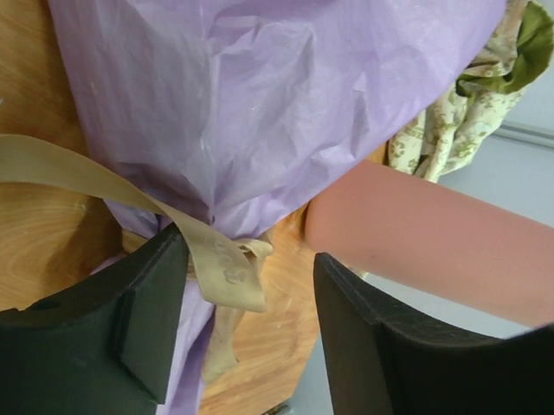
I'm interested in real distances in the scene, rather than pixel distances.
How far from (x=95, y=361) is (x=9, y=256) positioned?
0.115 meters

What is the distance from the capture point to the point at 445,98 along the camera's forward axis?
2.029 feet

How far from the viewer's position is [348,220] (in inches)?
15.09

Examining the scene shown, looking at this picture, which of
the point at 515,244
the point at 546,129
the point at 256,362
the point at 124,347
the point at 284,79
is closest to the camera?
the point at 124,347

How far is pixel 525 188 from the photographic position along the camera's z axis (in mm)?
788

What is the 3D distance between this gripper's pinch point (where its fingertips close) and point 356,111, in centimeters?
8.1

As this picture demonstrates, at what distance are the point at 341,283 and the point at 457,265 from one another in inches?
11.35

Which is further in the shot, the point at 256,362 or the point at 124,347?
the point at 256,362

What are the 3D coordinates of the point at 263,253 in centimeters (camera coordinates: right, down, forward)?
(-0.8, 2.5, 20.4)

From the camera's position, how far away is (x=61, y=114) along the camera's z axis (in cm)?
13.7

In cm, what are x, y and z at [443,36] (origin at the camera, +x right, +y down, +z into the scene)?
(7.8, -8.1, 18.2)

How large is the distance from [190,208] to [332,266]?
60 millimetres

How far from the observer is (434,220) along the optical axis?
1.181ft

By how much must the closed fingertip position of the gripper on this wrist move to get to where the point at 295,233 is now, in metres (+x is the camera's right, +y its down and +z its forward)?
(0.030, 0.009, 0.267)

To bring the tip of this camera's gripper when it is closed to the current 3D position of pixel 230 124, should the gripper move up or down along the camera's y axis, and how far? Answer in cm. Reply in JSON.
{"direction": "up", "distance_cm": 5.1}

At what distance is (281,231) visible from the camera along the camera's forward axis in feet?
1.239

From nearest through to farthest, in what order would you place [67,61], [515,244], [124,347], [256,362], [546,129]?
[124,347] → [67,61] → [515,244] → [256,362] → [546,129]

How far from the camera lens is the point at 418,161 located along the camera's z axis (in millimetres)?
697

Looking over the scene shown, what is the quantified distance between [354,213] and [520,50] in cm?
44.1

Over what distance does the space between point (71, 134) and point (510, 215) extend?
0.372 metres

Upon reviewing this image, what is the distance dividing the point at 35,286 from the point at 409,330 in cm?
15.1

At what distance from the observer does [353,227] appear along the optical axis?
0.382 meters

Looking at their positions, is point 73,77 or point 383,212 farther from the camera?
point 383,212

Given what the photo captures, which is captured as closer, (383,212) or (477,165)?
(383,212)

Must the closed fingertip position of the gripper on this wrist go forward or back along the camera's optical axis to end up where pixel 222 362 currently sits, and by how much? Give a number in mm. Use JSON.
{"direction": "forward", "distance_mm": 65}

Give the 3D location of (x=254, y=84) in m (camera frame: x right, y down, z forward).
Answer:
(-0.008, -0.043, 0.132)

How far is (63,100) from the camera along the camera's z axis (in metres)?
0.136
